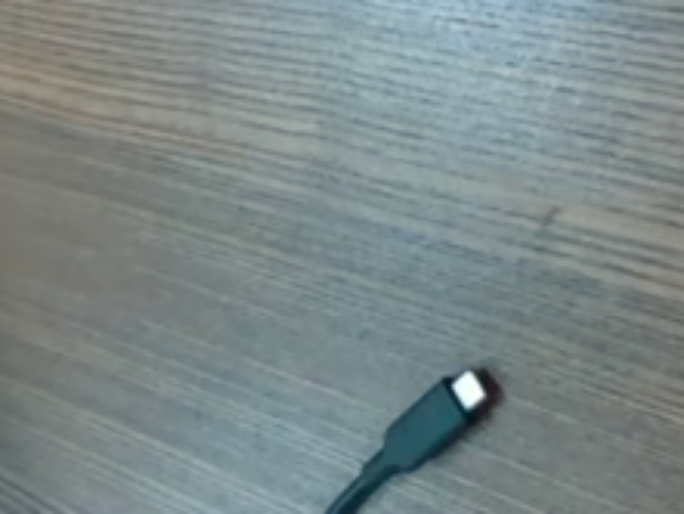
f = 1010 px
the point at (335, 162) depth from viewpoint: 0.244 meters.
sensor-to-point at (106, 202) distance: 0.293 meters.
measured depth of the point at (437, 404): 0.230 meters.
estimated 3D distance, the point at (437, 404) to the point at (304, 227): 0.056 meters.
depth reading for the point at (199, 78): 0.267 meters.
